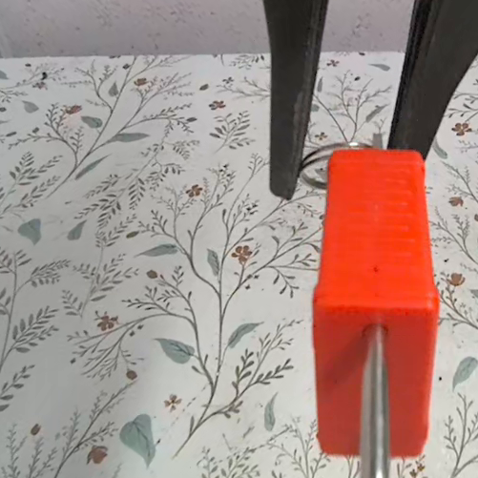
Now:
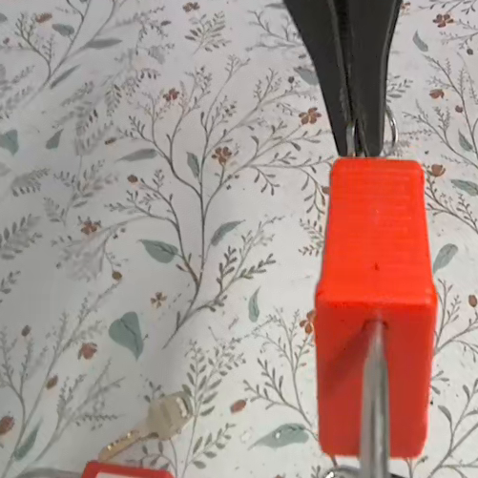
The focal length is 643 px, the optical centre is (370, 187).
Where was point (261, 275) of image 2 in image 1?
[278, 381]
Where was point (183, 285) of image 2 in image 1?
[198, 388]
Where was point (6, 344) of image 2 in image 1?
[14, 444]
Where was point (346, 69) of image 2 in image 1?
moved
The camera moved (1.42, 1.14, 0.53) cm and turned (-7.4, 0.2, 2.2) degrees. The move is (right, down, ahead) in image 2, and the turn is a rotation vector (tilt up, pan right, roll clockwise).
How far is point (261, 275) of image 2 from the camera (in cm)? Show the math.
Same point in image 1: (278, 381)
Lens distortion: small, but non-square pixels can throw off triangulation
Depth ≈ 42.0 cm
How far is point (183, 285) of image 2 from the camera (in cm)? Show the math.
Same point in image 1: (198, 388)
Lens distortion: small, but non-square pixels can throw off triangulation
Depth ≈ 42.0 cm
